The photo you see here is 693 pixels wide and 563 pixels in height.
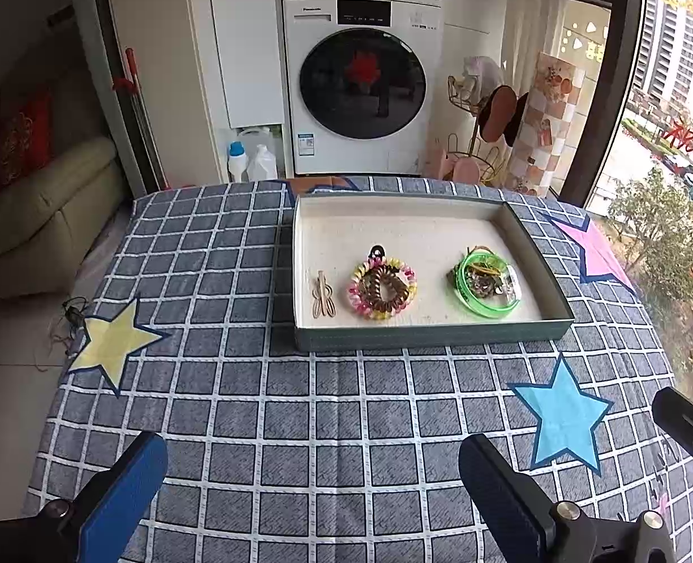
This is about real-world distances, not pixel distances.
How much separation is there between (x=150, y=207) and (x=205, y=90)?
73.8cm

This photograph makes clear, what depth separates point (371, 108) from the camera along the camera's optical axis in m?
1.320

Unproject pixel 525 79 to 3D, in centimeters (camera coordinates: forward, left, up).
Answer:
(111.3, -73.8, 84.5)

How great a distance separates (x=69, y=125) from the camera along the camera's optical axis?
38.96 inches

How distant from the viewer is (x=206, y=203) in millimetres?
480

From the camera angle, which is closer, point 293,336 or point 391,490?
point 391,490

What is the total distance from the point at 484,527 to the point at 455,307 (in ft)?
0.713

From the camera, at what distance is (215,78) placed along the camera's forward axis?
1099 millimetres

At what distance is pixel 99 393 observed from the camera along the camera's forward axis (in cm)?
26.7

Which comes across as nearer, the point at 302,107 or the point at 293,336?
the point at 293,336

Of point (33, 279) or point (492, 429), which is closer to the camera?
point (492, 429)

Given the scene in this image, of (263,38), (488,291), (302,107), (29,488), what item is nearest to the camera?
(29,488)

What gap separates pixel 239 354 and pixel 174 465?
120 mm

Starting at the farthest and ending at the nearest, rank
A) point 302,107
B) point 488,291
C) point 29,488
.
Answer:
point 302,107 > point 488,291 > point 29,488

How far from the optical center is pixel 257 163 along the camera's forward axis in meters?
1.325

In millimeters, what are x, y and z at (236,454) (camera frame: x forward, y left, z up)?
(243, 87, -136)

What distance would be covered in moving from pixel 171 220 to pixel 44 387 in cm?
90.8

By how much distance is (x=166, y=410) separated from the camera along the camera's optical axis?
263 millimetres

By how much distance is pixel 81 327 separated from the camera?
0.318 meters

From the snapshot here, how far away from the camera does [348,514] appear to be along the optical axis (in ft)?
0.707

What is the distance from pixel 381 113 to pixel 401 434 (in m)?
1.357

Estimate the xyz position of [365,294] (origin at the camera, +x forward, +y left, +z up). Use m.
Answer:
(0.345, -0.018, -0.013)

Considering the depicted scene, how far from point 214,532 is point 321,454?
0.106 meters
